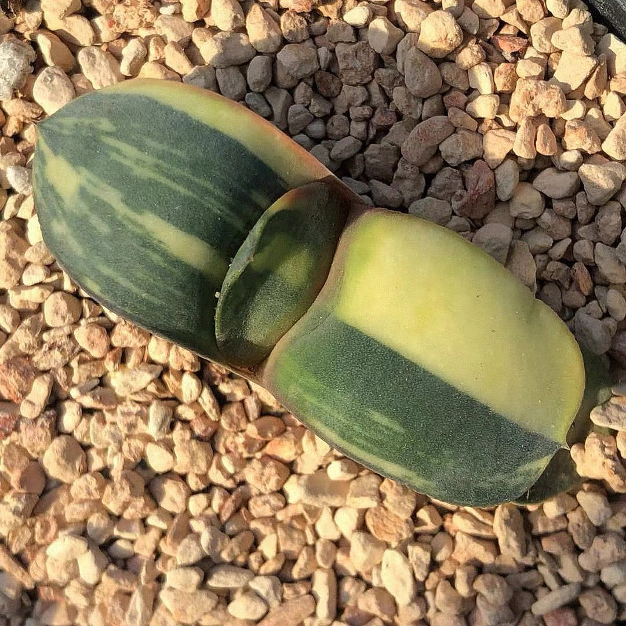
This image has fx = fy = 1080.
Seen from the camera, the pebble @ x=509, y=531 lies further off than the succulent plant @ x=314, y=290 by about 2.2 centimeters.
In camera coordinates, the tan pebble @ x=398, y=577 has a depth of 16.5 centimeters.
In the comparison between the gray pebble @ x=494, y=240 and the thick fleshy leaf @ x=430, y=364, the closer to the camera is the thick fleshy leaf.
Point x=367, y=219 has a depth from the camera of 14.2 centimeters.
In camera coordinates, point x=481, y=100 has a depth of 17.0 centimeters.
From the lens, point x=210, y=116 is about 14.1 centimeters away.
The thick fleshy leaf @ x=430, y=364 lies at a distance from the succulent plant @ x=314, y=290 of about 1.8 centimeters.
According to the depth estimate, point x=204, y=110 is 14.1 centimeters from the camera.
